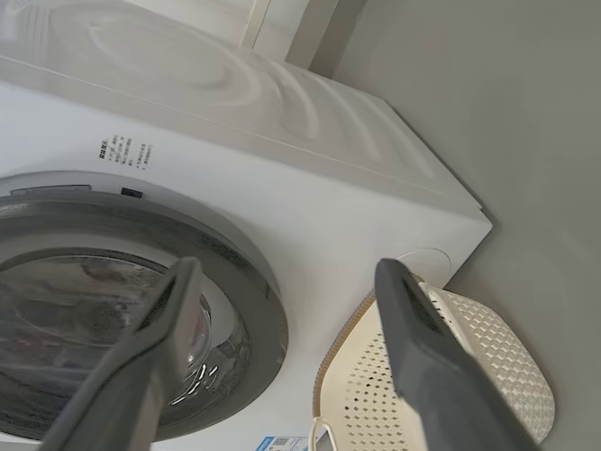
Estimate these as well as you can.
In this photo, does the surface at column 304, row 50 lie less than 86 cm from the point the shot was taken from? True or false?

False

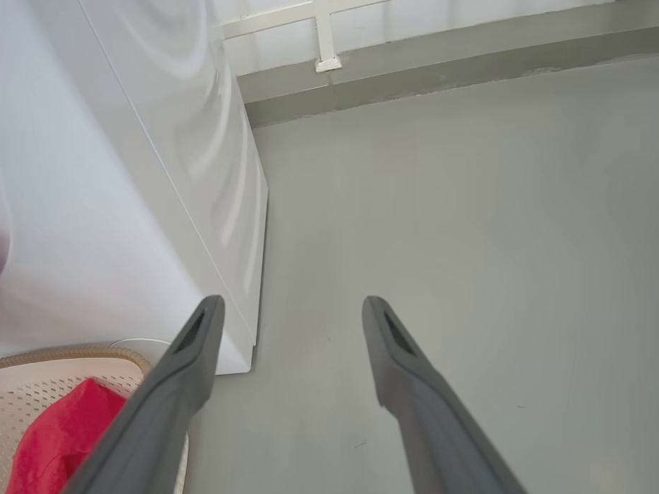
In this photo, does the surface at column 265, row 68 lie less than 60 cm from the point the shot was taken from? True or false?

False

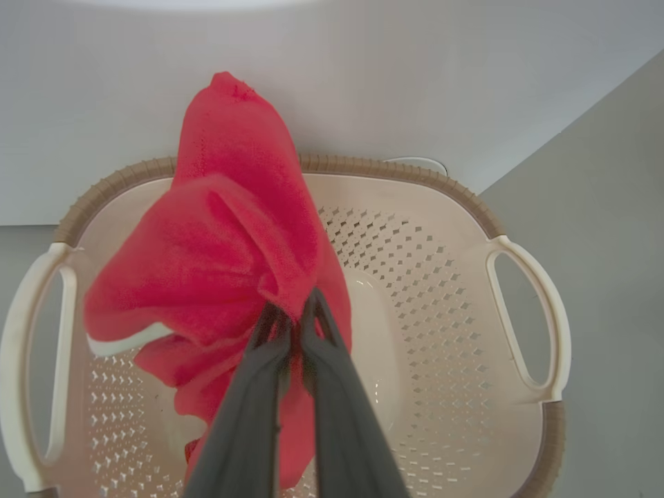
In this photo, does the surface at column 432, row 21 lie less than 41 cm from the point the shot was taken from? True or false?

True

